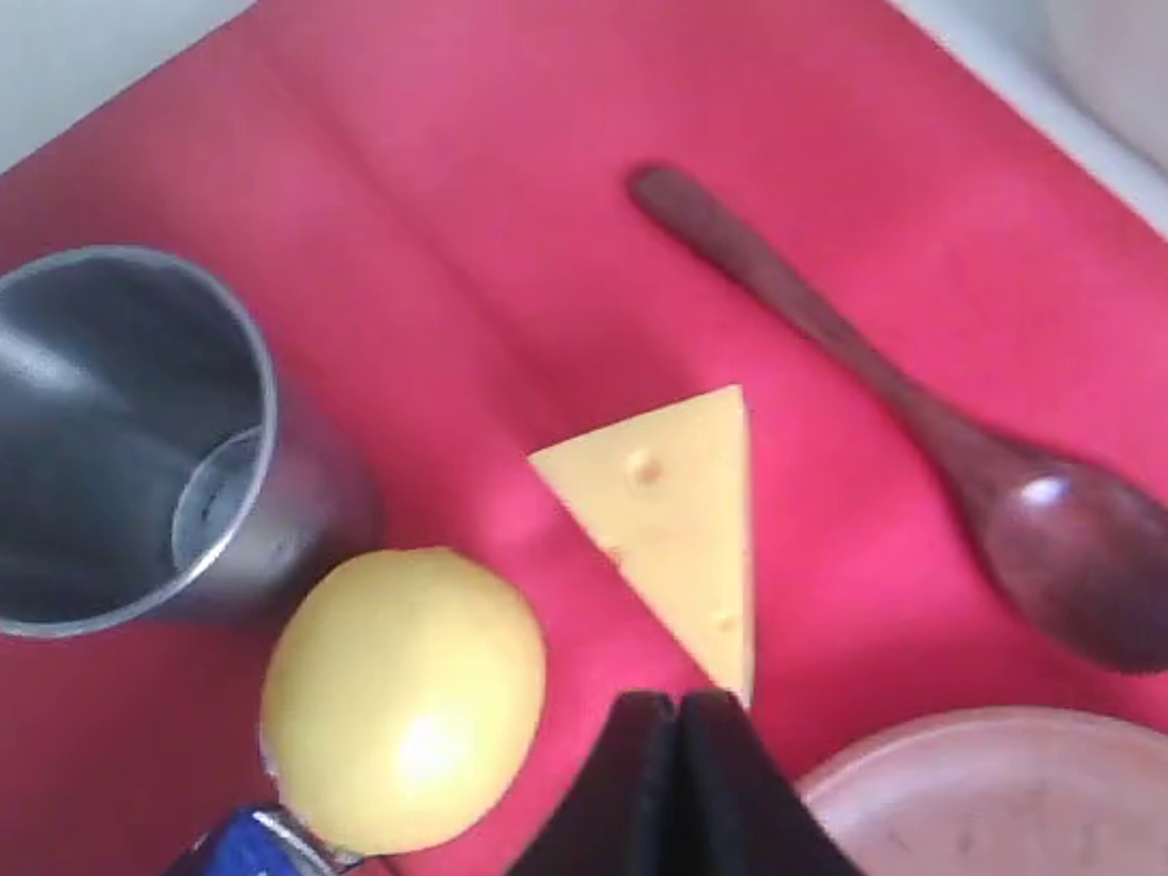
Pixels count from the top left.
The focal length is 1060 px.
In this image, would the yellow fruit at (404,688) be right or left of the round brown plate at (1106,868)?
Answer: left
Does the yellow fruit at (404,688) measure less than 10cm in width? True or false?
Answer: true
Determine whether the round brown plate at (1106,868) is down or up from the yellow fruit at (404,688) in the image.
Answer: down
